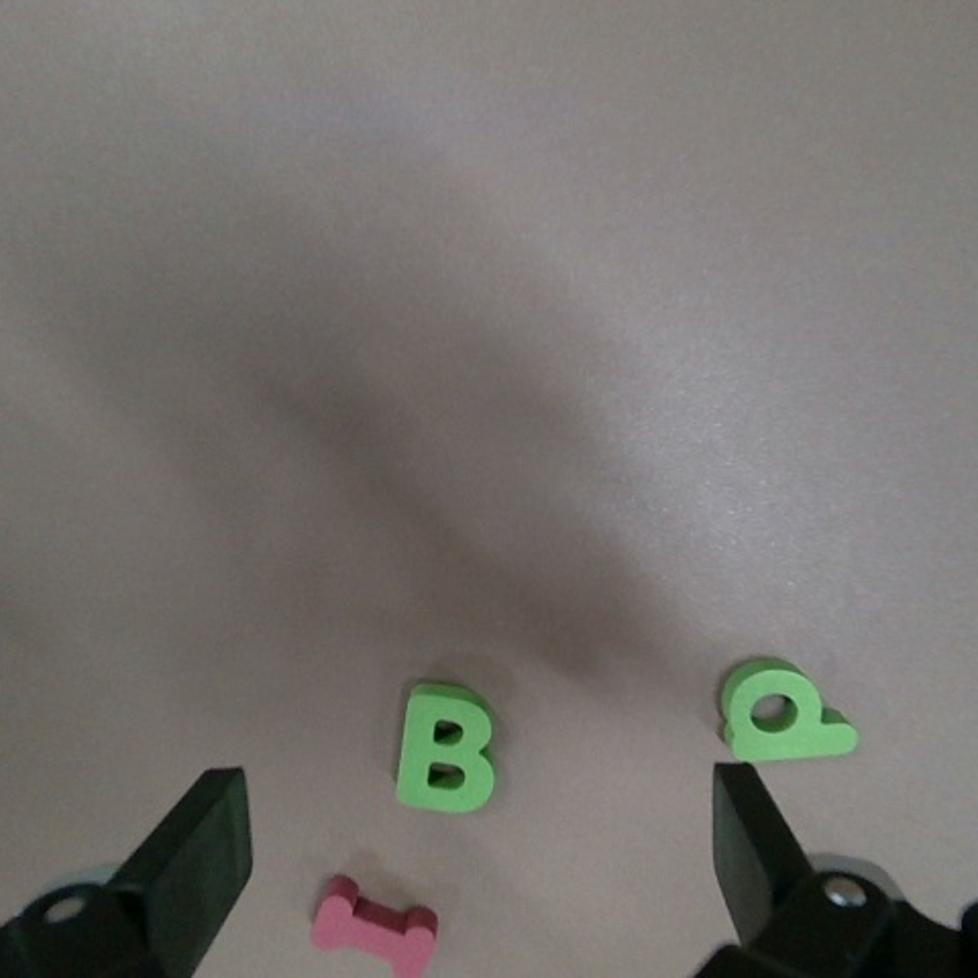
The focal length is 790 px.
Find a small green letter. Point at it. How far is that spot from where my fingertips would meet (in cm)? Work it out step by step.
Where the fingertips would meet: pixel (482, 779), depth ≈ 16.4 cm
Small green letter: pixel (445, 773), depth ≈ 20.9 cm
Forward = object depth - fingertip depth = 20.9 - 16.4 = 4.5 cm
Right of the fingertips ≈ -1.3 cm
Down from the fingertips ≈ 1.5 cm
Straight-line distance = √(forward² + right² + down²) = √(4.5² + (-1.3)² + 1.5²) = 4.9 cm
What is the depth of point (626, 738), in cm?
20.9
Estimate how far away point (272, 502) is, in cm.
20.1
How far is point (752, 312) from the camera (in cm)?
19.5
